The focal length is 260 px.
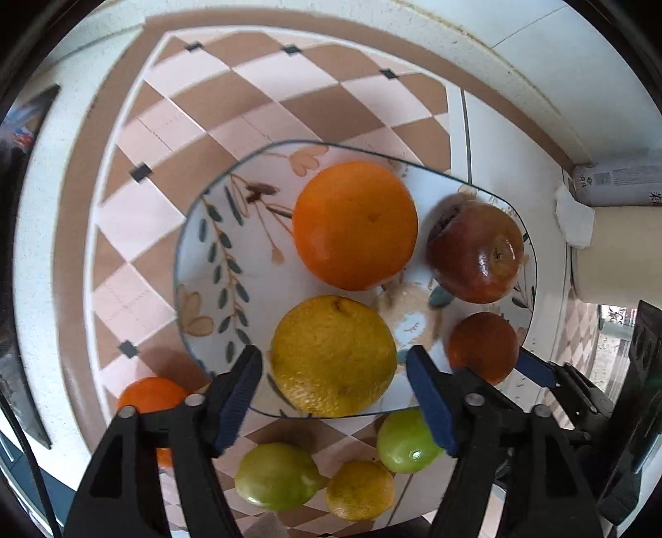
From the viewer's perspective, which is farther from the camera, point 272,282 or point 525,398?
point 525,398

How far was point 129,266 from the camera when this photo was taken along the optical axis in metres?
0.126

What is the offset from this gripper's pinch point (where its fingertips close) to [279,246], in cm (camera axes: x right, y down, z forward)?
(-3.0, -5.5, 1.2)

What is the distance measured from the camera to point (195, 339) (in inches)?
4.62

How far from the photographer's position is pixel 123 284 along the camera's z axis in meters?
0.125

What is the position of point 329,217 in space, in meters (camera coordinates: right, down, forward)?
(-0.002, -0.027, 0.103)

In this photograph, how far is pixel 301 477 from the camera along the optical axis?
12.6 centimetres

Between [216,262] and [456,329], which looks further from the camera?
[456,329]

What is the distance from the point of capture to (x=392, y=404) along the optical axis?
152 mm

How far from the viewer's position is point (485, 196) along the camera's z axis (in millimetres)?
158

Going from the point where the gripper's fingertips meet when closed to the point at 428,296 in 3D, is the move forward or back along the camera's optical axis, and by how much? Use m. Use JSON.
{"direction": "forward", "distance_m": 0.042}

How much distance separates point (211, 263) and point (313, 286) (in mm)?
61

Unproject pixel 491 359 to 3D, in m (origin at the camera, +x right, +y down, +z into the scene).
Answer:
(0.101, 0.050, 0.134)

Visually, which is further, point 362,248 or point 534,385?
point 534,385

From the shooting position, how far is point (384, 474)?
15.2 cm

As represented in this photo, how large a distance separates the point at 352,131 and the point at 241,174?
0.285 ft

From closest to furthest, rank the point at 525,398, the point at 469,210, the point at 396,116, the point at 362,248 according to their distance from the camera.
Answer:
the point at 362,248 → the point at 469,210 → the point at 396,116 → the point at 525,398

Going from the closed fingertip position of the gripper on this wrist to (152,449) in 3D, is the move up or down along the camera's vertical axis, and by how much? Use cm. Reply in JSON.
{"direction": "down", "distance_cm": 2.4}

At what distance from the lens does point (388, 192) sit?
106mm

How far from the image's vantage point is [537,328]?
233 millimetres

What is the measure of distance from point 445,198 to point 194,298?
167 millimetres

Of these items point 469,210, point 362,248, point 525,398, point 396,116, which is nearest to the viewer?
point 362,248

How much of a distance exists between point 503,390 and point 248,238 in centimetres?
30.0

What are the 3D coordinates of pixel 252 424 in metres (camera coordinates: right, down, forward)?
(-0.058, 0.103, 0.156)

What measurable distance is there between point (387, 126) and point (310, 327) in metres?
0.156

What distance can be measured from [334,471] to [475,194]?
0.253m

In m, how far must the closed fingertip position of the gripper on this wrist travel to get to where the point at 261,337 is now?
0.044
